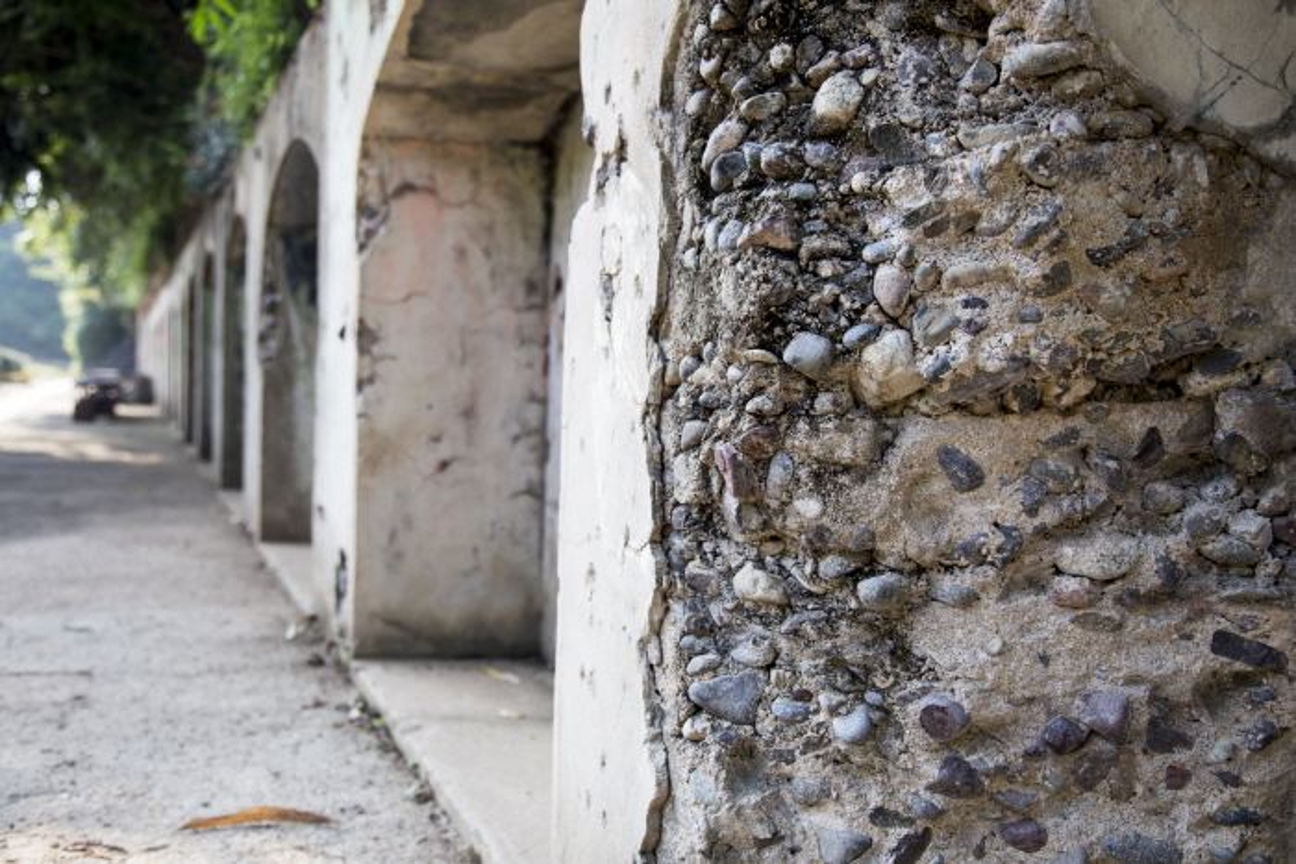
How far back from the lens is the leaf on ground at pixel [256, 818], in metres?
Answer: 2.981 metres
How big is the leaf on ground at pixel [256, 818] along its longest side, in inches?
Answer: 11.2 inches
